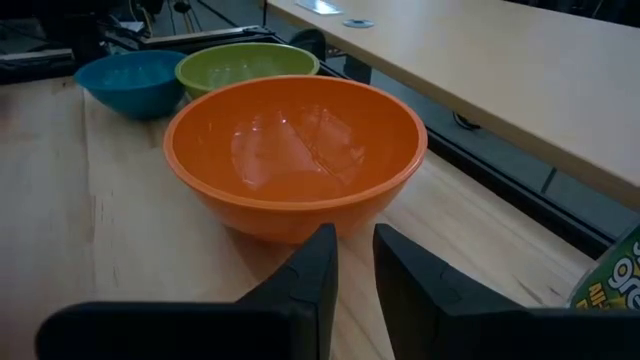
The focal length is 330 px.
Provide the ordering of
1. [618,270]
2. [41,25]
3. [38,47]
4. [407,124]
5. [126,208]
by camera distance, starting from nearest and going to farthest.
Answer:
[618,270]
[407,124]
[126,208]
[41,25]
[38,47]

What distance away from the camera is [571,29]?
769 millimetres

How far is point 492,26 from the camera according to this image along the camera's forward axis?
0.78 metres

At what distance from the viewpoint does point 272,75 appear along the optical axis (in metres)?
0.50

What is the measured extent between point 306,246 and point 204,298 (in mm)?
207

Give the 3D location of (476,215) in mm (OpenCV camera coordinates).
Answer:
(158, 34, 331)

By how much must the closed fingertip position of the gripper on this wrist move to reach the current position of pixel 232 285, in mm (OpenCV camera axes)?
(-83, 66, 157)

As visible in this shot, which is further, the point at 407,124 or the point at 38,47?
the point at 38,47

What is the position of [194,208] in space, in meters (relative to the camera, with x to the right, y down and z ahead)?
(-0.130, 0.027, 0.334)

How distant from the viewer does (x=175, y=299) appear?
0.26m

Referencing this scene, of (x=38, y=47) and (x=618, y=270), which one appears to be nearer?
(x=618, y=270)

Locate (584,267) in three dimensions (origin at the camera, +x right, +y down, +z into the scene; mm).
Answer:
(232, 75, 284)

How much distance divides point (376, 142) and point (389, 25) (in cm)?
56.3

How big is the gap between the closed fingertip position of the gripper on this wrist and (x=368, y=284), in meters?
0.17

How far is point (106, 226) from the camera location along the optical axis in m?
0.31

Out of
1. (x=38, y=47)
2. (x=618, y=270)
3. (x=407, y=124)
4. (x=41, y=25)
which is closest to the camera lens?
(x=618, y=270)

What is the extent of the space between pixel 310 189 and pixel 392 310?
25.6cm

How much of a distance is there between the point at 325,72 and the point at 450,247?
411 millimetres

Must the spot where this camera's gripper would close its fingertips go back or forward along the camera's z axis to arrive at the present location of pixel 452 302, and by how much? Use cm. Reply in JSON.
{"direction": "back", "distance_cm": 5.0}

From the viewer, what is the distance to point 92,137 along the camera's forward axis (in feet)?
1.41

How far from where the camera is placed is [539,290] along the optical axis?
26.6cm

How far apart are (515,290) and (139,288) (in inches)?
12.12

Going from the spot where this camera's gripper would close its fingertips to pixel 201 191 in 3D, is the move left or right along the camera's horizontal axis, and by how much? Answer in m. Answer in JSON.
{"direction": "left", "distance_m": 0.087}

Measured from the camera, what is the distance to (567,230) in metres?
0.31

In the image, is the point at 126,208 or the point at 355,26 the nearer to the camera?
the point at 126,208

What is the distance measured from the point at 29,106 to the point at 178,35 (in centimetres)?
37.1

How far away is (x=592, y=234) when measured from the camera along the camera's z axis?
297 millimetres
